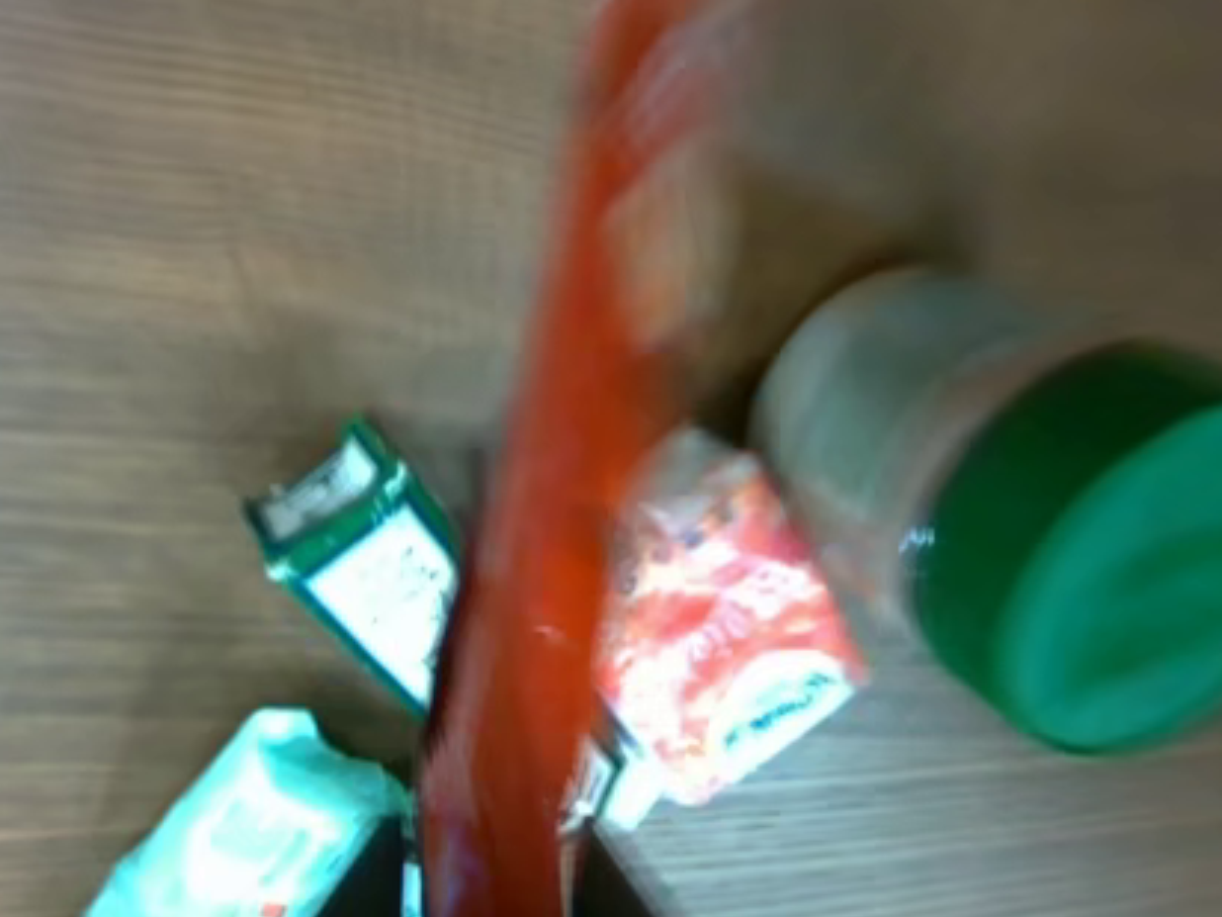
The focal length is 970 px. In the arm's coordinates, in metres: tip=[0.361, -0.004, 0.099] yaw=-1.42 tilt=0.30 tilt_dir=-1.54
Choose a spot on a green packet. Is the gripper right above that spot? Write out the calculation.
Green packet: pixel (360, 541)
Spot straight below the gripper: (345, 496)
Gap right in the picture: about 0.001 m
Gap up in the picture: about -0.005 m
Picture right, in the arm's axes = (cos(yaw), sin(yaw)) = (cos(-1.42), sin(-1.42)) = (0.150, -0.989)
Picture up, in the arm's axes = (-sin(yaw), cos(yaw)) = (0.989, 0.150)
Move = gap right * picture right + gap up * picture up = 0.001 * (0.150, -0.989) + (-0.005) * (0.989, 0.150) = (-0.005, -0.002) m
Goal = tip + move = (0.361, -0.004) + (-0.005, -0.002) = (0.356, -0.006) m
Distance to move = sqrt((-0.005)^2 + (-0.002)^2) = 0.005 m
Lined up (within 0.02 m)? 0.005 < 0.02, so yes
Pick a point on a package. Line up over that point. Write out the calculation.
Package: pixel (728, 666)
Spot straight below the gripper: (345, 496)
Gap right in the picture: about 0.076 m
Gap up in the picture: about -0.047 m
Picture right, in the arm's axes = (cos(yaw), sin(yaw)) = (cos(-1.42), sin(-1.42)) = (0.150, -0.989)
Picture up, in the arm's axes = (-sin(yaw), cos(yaw)) = (0.989, 0.150)
Move = gap right * picture right + gap up * picture up = 0.076 * (0.150, -0.989) + (-0.047) * (0.989, 0.150) = (-0.035, -0.082) m
Goal = tip + move = (0.361, -0.004) + (-0.035, -0.082) = (0.326, -0.086) m
Distance to move = sqrt((-0.035)^2 + (-0.082)^2) = 0.089 m
Lined up before moving (within 0.02 m)? 0.089 >= 0.02, so no
